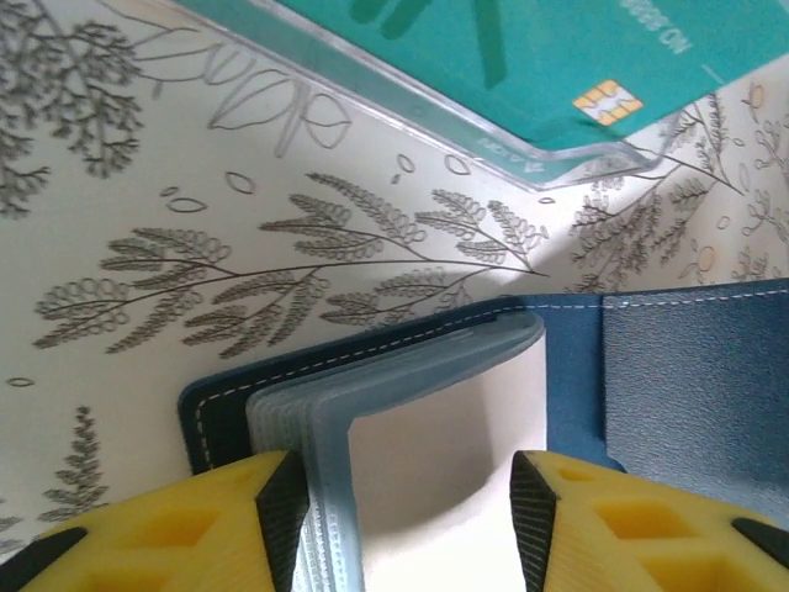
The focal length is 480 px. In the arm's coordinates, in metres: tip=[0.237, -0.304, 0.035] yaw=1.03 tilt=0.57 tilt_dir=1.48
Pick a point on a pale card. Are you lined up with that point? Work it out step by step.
Pale card: pixel (456, 456)
Where the gripper would land: (407, 472)
Error right in the picture ≈ 0.010 m
Error up in the picture ≈ 0.000 m
Picture right, in the arm's axes = (cos(yaw), sin(yaw)) = (cos(1.03), sin(1.03)) = (0.515, 0.857)
Picture up, in the arm's axes = (-sin(yaw), cos(yaw)) = (-0.857, 0.515)
Move = error right × picture right + error up × picture up = 0.010 × (0.515, 0.857) + 0.000 × (-0.857, 0.515) = (0.005, 0.009) m
New position = tip + move = (0.237, -0.304) + (0.005, 0.009) = (0.242, -0.295) m
Length of the move = √(0.005² + 0.009²) = 0.010 m
Lined up (within 0.02 m)? 0.010 < 0.02, so yes
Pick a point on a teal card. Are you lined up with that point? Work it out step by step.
Teal card: pixel (518, 49)
Where the gripper would land: (407, 472)
Error right in the picture ≈ 0.018 m
Error up in the picture ≈ 0.076 m
Picture right, in the arm's axes = (cos(yaw), sin(yaw)) = (cos(1.03), sin(1.03)) = (0.515, 0.857)
Picture up, in the arm's axes = (-sin(yaw), cos(yaw)) = (-0.857, 0.515)
Move = error right × picture right + error up × picture up = 0.018 × (0.515, 0.857) + 0.076 × (-0.857, 0.515) = (-0.056, 0.055) m
New position = tip + move = (0.237, -0.304) + (-0.056, 0.055) = (0.181, -0.249) m
Length of the move = √((-0.056)² + 0.055²) = 0.078 m
Lined up (within 0.02 m)? 0.078 ≥ 0.02, so no
